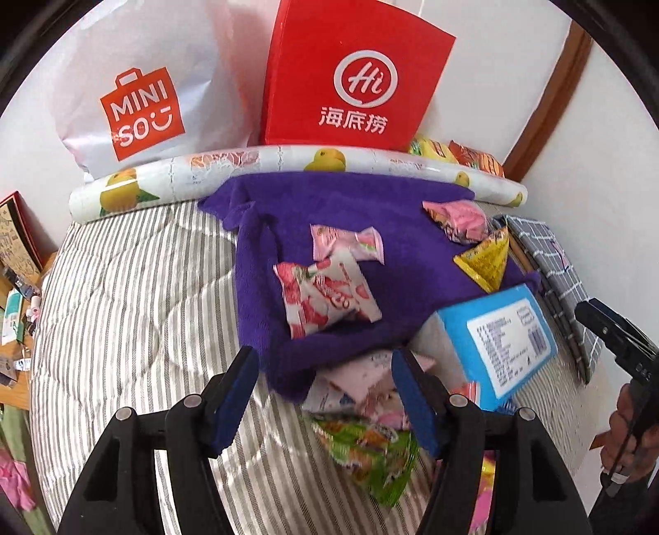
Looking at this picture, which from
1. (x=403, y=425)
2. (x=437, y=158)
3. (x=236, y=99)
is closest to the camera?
(x=403, y=425)

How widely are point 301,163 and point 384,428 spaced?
0.270 meters

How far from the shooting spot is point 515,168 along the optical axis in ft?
1.735

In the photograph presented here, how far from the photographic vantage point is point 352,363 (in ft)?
0.543

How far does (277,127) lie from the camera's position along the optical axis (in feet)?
0.896

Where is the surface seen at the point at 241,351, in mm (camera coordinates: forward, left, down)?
(106, 37, 29)

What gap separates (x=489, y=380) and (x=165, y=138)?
371 mm

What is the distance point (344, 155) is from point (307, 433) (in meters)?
0.291

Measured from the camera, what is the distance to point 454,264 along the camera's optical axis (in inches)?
11.30

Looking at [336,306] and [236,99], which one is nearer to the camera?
[336,306]

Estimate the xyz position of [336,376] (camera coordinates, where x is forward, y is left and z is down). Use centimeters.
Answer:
(15.8, -0.7, 5.9)

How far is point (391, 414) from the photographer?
14.4 centimetres

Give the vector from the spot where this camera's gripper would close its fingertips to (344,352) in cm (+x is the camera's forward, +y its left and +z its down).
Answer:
(3.1, -1.2, 0.8)

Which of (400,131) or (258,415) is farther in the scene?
(400,131)

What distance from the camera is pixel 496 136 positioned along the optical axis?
467mm

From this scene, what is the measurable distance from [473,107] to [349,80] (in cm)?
37.6

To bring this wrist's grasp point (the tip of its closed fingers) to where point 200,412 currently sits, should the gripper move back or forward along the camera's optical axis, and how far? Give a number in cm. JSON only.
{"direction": "back", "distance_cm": 6.3}

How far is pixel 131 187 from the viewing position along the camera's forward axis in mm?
199

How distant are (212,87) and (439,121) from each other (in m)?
0.459

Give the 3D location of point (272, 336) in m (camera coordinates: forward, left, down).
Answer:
(0.151, 0.033, 0.031)

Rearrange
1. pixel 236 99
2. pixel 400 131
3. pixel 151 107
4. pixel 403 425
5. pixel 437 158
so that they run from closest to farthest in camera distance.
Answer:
pixel 403 425 → pixel 151 107 → pixel 236 99 → pixel 400 131 → pixel 437 158

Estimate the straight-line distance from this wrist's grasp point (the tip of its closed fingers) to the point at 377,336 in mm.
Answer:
56

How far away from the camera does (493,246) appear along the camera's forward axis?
24.9cm

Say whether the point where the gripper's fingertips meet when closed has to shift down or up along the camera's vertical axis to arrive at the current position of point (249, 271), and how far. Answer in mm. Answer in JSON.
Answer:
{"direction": "up", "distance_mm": 45}

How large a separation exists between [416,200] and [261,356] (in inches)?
11.70

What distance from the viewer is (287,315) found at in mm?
189

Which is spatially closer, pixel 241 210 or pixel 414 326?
pixel 414 326
